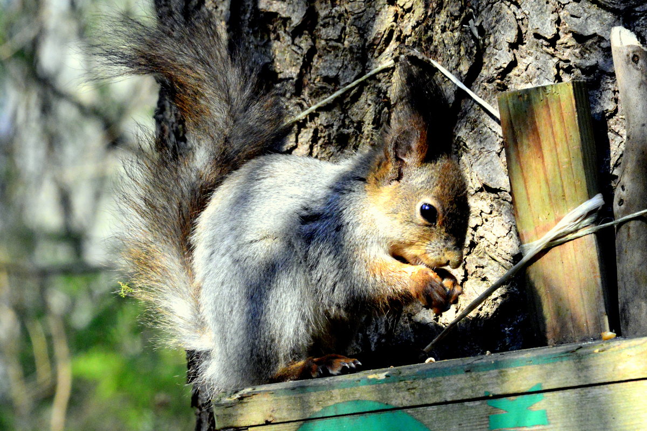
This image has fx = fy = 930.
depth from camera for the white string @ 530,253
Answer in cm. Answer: Approximately 52 centimeters.
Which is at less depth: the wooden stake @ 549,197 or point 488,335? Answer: The wooden stake @ 549,197.
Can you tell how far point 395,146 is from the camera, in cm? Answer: Approximately 63 centimeters.
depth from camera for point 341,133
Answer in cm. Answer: Approximately 68 centimeters.
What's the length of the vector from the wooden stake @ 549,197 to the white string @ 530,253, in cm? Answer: Approximately 3 centimeters.
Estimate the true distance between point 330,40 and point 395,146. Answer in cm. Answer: Approximately 10 centimeters.
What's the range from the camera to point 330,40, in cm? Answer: Approximately 68 centimeters.
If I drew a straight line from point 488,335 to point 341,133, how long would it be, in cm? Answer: Approximately 18 centimeters.
